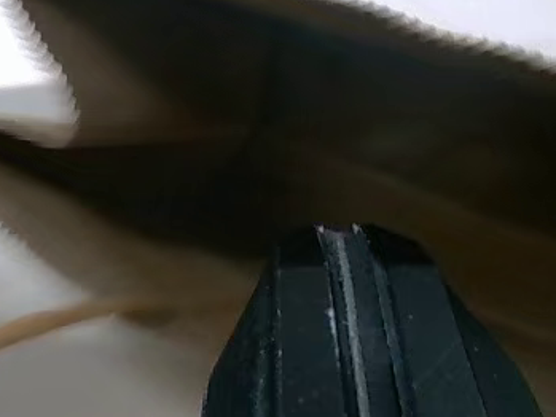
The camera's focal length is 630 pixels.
the surface at (399, 312) → the surface at (434, 307) length = 0.004 meters.
range to the surface at (399, 312) = 0.069 meters.
the surface at (233, 366) camera range = 0.068 meters.
depth reading for the surface at (330, 245) = 0.079 meters.
the surface at (278, 257) z distance from camera = 0.077 meters.
the surface at (434, 307) z-depth = 0.070 meters.
the surface at (410, 333) camera distance = 0.067 meters.
the surface at (303, 322) / the surface at (410, 333) distance = 0.011 meters.
